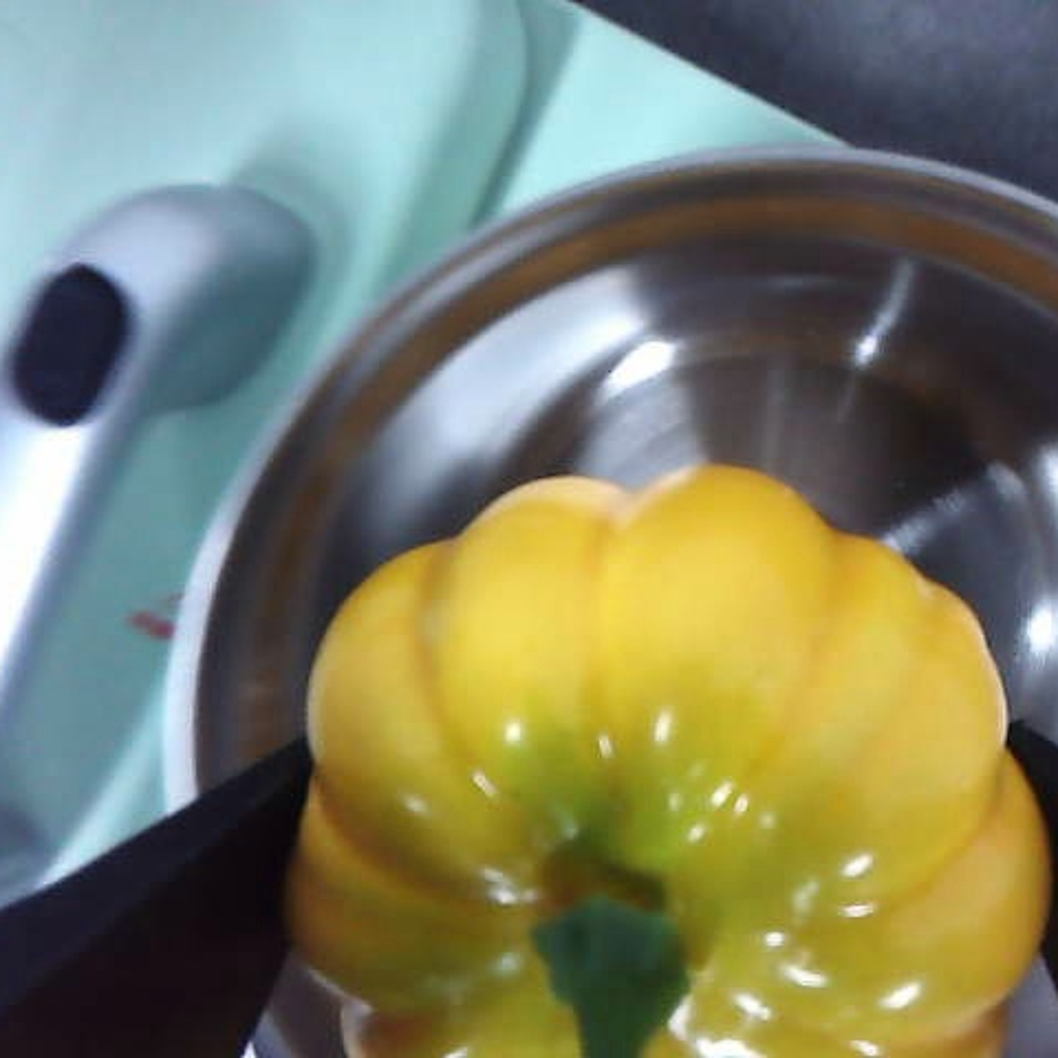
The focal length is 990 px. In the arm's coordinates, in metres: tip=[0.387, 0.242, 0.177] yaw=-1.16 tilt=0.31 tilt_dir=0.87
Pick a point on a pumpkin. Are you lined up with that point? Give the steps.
Pumpkin: pixel (666, 728)
Going straight down, the gripper lands at: (669, 764)
Error right in the image ≈ 0.003 m
Error up in the image ≈ 0.015 m
Image right, in the arm's axes = (cos(yaw), sin(yaw)) = (cos(-1.16), sin(-1.16)) = (0.399, -0.917)
Image up, in the arm's axes = (-sin(yaw), cos(yaw)) = (0.917, 0.399)
Move = error right · image right + error up · image up = 0.003 · (0.399, -0.917) + 0.015 · (0.917, 0.399) = (0.015, 0.003) m
New position = tip + move = (0.387, 0.242) + (0.015, 0.003) = (0.402, 0.245) m
Length of the move = √(0.015² + 0.003²) = 0.015 m
Lined up (within 0.02 m)? 0.015 < 0.02, so yes
